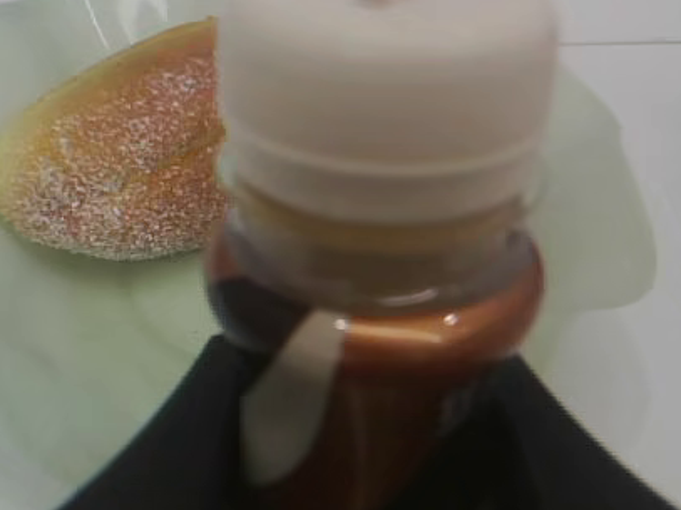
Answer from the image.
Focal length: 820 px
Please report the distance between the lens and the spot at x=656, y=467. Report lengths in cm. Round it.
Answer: around 23 centimetres
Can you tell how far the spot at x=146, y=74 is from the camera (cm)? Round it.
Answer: around 24 centimetres
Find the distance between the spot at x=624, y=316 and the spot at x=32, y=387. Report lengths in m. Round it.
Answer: around 0.18 metres
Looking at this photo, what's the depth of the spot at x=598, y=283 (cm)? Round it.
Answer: around 23 centimetres
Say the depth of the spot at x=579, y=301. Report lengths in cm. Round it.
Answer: around 22 centimetres
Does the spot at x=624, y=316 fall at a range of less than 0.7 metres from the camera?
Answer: yes
